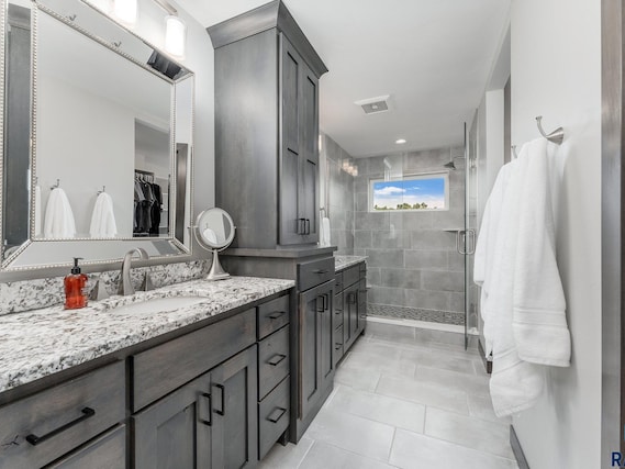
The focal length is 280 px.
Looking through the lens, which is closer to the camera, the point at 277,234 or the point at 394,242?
the point at 277,234

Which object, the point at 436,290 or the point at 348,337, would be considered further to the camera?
the point at 436,290

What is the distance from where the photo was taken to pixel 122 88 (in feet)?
4.29

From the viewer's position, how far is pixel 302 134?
1904mm

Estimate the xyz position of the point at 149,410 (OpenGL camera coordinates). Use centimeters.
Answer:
(-47, -50, -80)

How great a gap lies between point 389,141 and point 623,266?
338cm

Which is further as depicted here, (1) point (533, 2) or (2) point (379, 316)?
(2) point (379, 316)

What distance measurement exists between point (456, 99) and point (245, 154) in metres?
2.13

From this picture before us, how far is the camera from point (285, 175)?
1682mm

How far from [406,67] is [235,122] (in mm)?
1367

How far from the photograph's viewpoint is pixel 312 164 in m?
2.07

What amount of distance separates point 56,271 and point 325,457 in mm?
1545

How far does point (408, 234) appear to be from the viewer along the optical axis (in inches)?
164

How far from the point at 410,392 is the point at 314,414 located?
2.59ft

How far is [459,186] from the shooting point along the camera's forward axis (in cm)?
393

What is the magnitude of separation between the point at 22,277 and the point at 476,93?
3252 millimetres

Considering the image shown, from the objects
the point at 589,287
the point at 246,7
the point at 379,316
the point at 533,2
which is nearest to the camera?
the point at 589,287

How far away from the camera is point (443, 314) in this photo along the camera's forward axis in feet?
12.8

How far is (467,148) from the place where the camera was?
11.1ft

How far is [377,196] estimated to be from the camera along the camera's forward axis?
441cm

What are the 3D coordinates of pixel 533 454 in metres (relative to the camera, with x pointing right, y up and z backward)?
(1.00, -0.99, -1.28)

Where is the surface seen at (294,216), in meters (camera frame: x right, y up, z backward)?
(-0.11, 0.11, -1.80)

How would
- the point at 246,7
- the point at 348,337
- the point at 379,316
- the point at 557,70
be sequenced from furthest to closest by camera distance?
the point at 379,316
the point at 348,337
the point at 246,7
the point at 557,70
